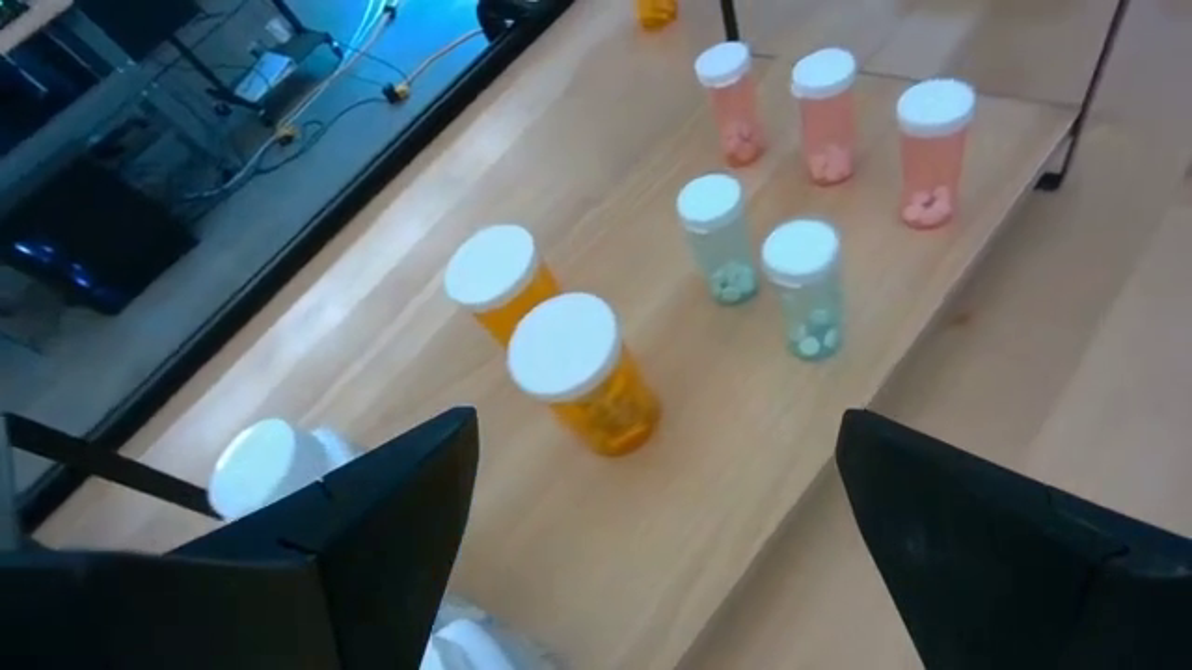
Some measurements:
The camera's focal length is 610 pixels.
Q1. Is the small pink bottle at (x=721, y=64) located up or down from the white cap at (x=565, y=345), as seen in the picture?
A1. up

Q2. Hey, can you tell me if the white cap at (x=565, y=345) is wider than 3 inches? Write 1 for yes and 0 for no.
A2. 0

